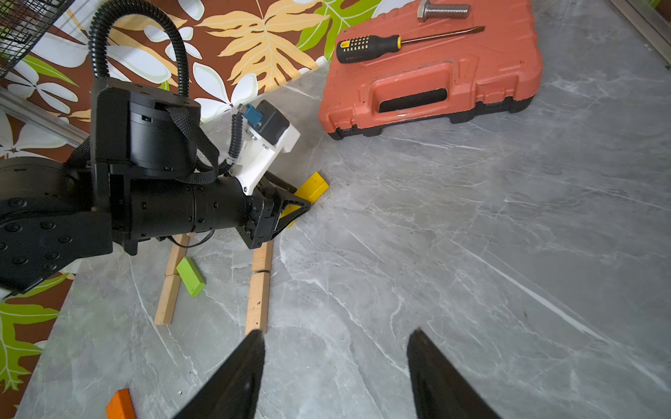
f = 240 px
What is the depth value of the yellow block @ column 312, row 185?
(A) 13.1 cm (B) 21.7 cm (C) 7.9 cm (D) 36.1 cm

D

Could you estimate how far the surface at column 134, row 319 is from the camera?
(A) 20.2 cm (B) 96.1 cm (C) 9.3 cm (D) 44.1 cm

D

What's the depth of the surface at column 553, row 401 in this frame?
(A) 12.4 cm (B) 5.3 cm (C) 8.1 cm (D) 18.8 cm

D

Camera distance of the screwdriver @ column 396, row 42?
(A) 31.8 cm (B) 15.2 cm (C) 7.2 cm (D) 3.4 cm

A

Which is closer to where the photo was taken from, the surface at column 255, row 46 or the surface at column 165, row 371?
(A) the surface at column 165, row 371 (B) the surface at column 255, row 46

A

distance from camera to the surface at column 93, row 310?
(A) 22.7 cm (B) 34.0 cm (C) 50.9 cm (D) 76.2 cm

C

